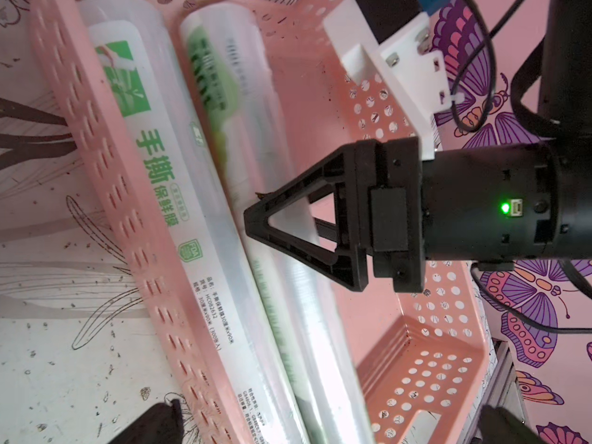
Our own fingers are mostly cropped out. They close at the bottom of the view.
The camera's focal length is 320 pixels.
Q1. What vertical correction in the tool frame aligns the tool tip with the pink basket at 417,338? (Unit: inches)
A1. 6.3 inches down

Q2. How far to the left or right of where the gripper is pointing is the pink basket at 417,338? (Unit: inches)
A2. 3.8 inches to the right

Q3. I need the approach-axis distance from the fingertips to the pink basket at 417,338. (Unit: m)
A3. 0.208 metres

